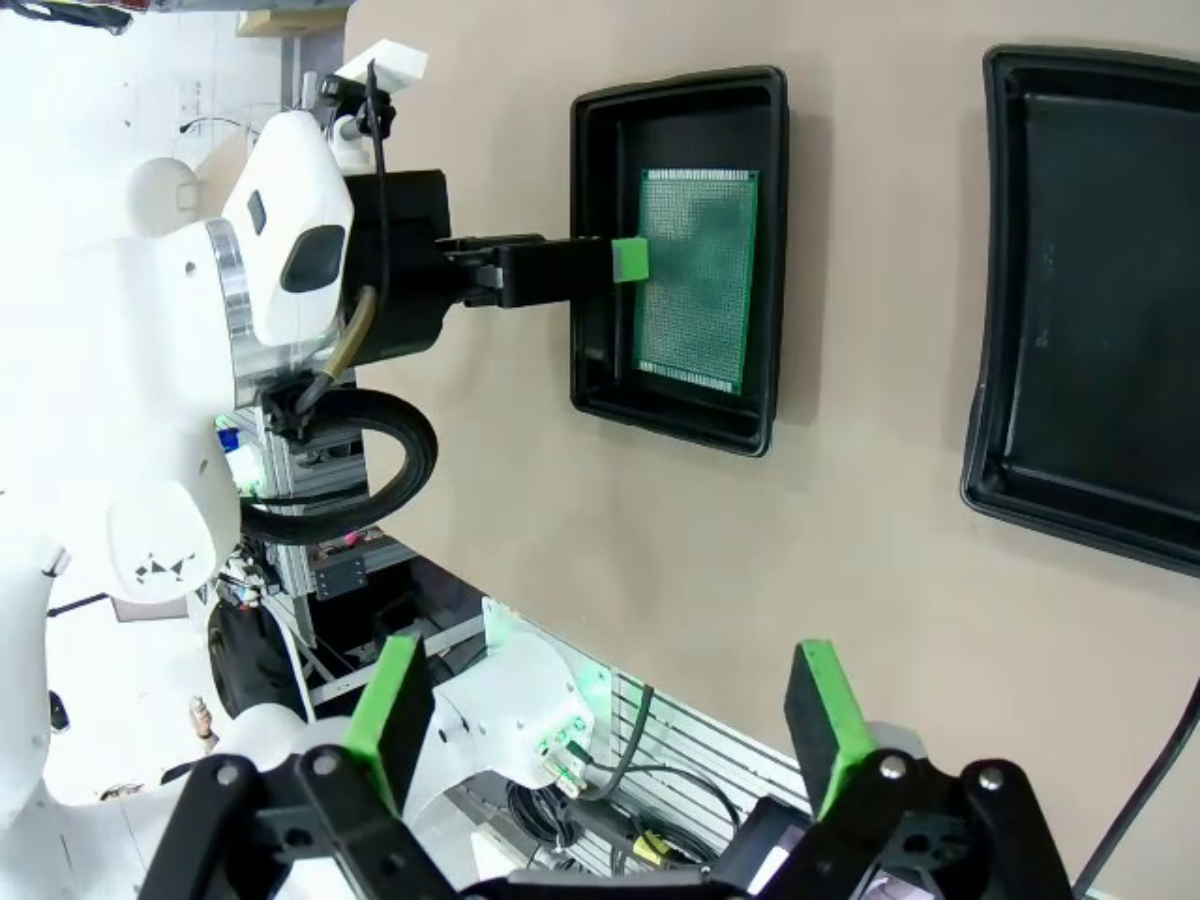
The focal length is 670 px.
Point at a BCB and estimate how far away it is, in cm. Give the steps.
Pixel: (696, 276)
Opposite edges: (690, 383), (700, 169)
Span in pixels = √((700 - 690)² + (383 - 169)²) = 214 px
Physical span ≈ 12.1 cm
Distance = focal length · physical span / span in pixels = 670 · 12.1 / 214 = 37.9 cm
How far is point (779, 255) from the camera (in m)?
0.297
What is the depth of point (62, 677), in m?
2.108
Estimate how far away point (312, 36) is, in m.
2.567
